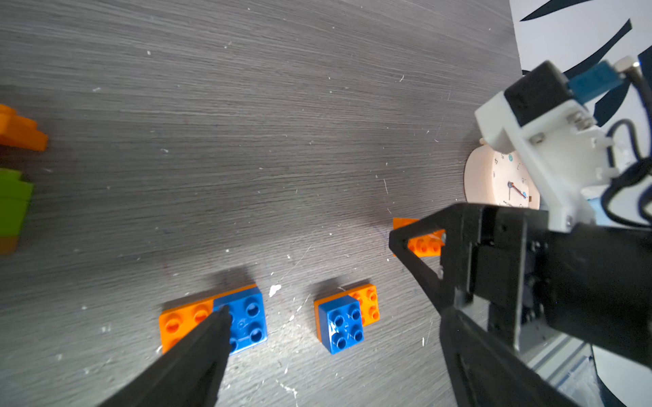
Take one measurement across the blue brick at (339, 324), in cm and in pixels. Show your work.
Real span ≈ 3.5 cm
Edge pixels: (320, 327), (361, 322)
Apparent span = √((361 − 320)² + (327 − 322)²) = 41 px
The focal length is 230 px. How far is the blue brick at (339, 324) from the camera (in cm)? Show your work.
Depth = focal length × real span ÷ apparent span = 230 × 3.5 ÷ 41 = 19.6 cm
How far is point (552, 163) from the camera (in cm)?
13.1
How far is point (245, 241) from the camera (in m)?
0.19
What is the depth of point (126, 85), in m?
0.16
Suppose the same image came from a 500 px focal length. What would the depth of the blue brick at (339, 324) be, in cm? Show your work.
Depth = focal length × real span ÷ apparent span = 500 × 3.5 ÷ 41 = 42.7 cm
